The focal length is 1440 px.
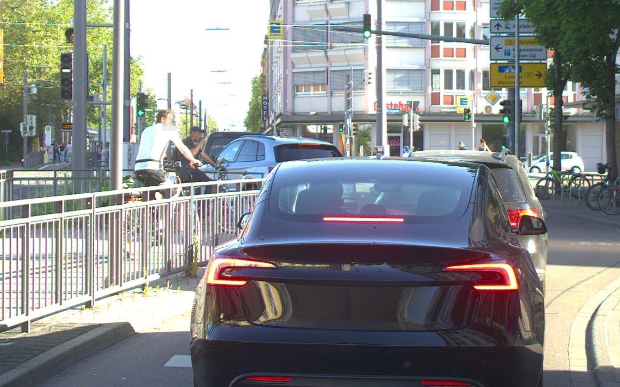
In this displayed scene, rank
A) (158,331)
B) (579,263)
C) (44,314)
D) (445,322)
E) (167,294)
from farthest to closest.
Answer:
(579,263)
(167,294)
(158,331)
(44,314)
(445,322)

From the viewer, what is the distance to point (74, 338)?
10.3 meters

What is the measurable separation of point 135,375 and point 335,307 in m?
2.95

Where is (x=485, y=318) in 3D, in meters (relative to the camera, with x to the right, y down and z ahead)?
(0.81, 0.58, 6.68)

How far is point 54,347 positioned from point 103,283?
195cm

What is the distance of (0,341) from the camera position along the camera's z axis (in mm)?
10124

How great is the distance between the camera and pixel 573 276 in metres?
16.5

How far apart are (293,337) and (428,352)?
0.67m

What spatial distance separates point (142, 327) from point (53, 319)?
2.24 feet

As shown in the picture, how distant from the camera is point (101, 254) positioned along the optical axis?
11.7 m

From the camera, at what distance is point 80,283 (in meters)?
11.2

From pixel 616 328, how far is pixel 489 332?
5.39 meters

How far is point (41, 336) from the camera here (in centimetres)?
1032

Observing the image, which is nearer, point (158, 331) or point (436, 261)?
point (436, 261)

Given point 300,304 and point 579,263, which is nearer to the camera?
point 300,304

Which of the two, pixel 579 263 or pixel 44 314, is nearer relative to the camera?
pixel 44 314

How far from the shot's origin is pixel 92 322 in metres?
11.2

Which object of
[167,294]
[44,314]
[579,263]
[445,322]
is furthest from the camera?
[579,263]

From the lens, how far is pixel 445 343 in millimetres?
6767

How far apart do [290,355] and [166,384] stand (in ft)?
7.88

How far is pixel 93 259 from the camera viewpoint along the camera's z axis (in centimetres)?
1151

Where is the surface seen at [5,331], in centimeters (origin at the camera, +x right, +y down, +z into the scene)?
(-206, 93, 976)

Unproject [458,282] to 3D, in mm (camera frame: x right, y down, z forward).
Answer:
(723, 428, 6997)
